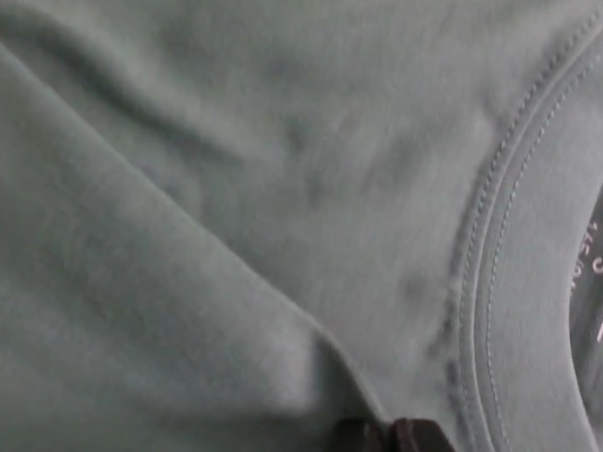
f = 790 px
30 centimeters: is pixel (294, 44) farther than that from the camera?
No.
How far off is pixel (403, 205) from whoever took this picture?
Around 15.0 centimeters.
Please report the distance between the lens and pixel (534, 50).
Around 15.4 centimeters.
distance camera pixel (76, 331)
Around 13.4 centimeters.
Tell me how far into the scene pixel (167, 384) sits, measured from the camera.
Around 13.5 centimeters.
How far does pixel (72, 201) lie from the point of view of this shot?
Around 13.0 centimeters.
